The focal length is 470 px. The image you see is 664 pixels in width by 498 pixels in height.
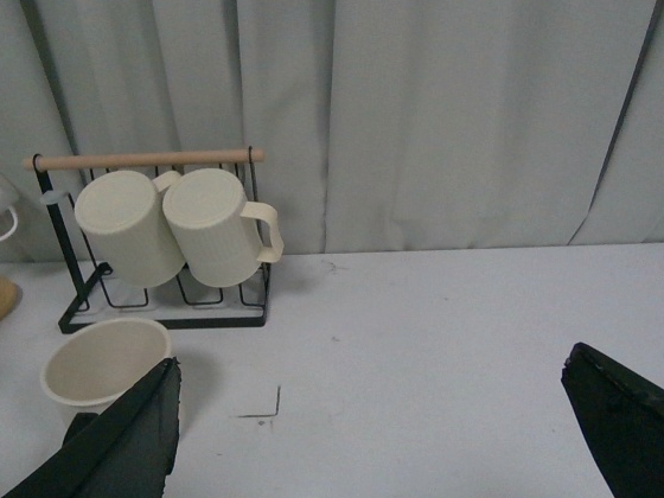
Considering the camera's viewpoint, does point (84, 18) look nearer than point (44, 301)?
Yes

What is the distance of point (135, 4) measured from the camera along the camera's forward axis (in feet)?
1.47

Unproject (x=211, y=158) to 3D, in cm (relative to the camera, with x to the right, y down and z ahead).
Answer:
(-12.0, -9.1, 46.9)

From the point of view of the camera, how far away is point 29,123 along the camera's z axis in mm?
499

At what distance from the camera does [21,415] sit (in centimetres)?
40.6

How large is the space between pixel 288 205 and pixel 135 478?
509 mm

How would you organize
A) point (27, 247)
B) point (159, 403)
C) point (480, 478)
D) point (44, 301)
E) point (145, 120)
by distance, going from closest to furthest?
1. point (159, 403)
2. point (480, 478)
3. point (145, 120)
4. point (44, 301)
5. point (27, 247)

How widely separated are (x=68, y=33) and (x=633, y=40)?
22.42 inches

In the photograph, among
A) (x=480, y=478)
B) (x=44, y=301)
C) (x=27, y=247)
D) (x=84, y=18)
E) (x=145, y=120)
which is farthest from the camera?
(x=27, y=247)

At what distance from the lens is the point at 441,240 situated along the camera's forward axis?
636 millimetres

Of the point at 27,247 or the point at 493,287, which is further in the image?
the point at 27,247

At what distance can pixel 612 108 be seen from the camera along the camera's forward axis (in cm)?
51.9

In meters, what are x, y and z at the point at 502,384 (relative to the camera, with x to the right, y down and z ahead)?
(0.157, 0.126, 0.440)

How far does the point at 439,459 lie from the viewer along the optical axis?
1.218 feet

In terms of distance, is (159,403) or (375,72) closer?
(159,403)

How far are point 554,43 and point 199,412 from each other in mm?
497

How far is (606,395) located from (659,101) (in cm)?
55.8

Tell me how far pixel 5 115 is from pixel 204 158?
23.2 cm

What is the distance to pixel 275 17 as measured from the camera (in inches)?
17.91

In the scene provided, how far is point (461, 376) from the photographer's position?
17.65 inches

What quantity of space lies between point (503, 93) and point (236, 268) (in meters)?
0.34

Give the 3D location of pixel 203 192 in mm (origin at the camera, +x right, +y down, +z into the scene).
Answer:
(-117, -51, 424)

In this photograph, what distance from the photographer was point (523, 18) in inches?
18.73
